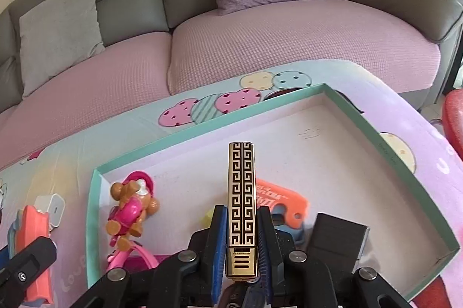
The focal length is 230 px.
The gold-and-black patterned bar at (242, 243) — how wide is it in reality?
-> 1.4 centimetres
